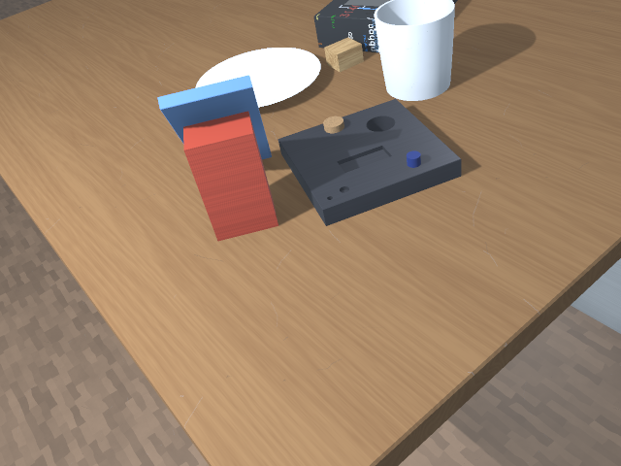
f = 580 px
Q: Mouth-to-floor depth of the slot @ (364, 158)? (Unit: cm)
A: 0.5
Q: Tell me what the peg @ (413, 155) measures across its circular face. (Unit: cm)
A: 1.4
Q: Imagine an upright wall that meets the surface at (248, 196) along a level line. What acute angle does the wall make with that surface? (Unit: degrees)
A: 0
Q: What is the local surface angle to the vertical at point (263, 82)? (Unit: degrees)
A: 90
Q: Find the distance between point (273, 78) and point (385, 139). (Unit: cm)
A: 26.6
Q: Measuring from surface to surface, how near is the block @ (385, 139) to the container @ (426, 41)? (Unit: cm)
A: 3.1
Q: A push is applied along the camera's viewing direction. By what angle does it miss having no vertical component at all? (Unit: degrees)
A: 41
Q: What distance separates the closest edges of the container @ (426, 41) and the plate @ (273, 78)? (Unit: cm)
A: 8.9
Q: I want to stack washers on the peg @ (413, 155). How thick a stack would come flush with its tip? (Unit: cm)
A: 1.1
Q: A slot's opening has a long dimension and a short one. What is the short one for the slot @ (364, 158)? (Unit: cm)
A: 2.4
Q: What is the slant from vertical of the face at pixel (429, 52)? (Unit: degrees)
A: 4
